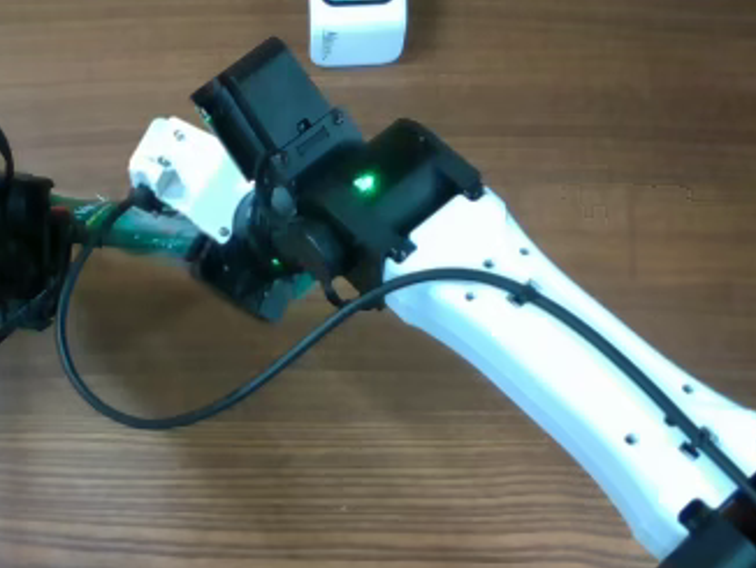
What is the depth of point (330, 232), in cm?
51.2
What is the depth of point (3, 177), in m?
0.680
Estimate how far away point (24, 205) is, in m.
0.681
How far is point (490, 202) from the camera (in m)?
0.495
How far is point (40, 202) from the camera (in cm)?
67.8
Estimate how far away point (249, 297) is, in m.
0.673
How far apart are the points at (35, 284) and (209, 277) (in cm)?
12.0
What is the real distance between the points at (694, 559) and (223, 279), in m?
0.342
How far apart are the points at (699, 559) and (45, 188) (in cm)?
44.2
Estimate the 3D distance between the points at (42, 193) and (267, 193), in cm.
14.9
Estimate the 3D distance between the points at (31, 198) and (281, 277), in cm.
16.8
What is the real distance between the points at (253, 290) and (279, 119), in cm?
14.9
